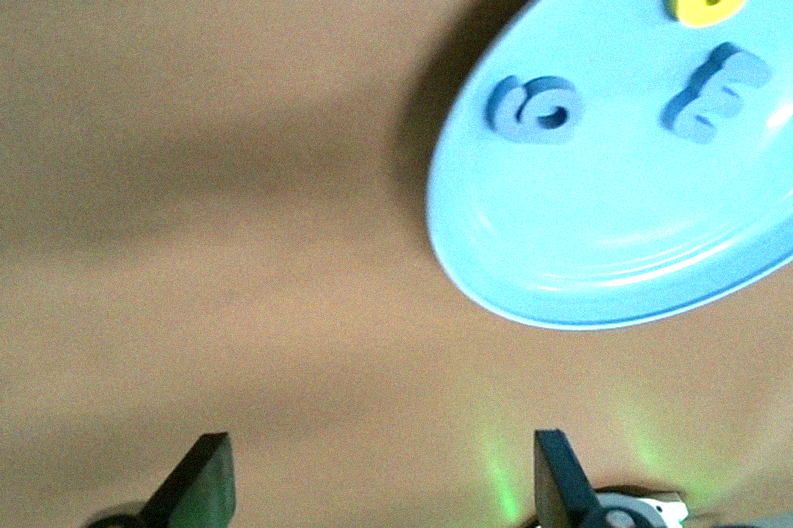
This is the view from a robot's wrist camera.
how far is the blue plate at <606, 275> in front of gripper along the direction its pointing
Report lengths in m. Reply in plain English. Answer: Estimated 0.115 meters.
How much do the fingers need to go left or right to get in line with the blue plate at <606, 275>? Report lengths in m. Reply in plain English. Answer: From here, 0.096 meters right.
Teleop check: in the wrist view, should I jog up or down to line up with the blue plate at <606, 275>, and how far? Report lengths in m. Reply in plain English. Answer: Should be 0.025 meters up.
